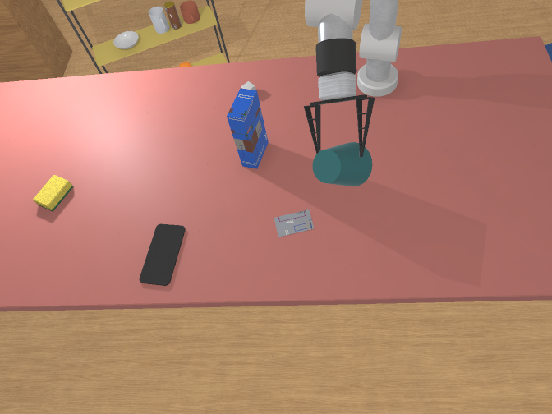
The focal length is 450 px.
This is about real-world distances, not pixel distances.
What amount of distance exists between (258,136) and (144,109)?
417 mm

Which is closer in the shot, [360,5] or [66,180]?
[360,5]

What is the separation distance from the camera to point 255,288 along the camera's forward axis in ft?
3.265

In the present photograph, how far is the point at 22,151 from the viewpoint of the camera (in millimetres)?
1307

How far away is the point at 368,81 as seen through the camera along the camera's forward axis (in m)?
1.229

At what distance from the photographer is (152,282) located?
102.7 cm

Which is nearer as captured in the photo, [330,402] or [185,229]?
[185,229]

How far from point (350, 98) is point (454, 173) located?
400mm

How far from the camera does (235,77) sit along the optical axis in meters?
1.356

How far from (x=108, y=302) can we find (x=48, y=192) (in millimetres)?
363

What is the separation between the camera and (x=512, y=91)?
1.193m

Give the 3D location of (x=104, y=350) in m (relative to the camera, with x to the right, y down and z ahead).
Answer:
(-0.697, 0.583, 1.850)

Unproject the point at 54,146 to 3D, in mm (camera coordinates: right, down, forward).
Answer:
(-634, -173, 1301)

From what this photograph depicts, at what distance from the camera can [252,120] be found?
106.1 centimetres

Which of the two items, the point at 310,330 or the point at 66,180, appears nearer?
the point at 66,180

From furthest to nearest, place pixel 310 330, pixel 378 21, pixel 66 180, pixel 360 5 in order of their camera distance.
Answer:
pixel 310 330 → pixel 66 180 → pixel 378 21 → pixel 360 5

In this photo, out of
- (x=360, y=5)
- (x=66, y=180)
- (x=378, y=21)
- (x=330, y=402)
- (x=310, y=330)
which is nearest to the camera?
(x=360, y=5)

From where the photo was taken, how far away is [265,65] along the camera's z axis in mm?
1367

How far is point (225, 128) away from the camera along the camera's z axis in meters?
1.254

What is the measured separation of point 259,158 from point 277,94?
23.8 cm

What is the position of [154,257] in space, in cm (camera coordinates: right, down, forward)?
(-28.2, 11.8, 105.9)

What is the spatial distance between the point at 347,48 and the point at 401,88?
1.595 feet

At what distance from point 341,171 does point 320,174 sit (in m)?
0.043
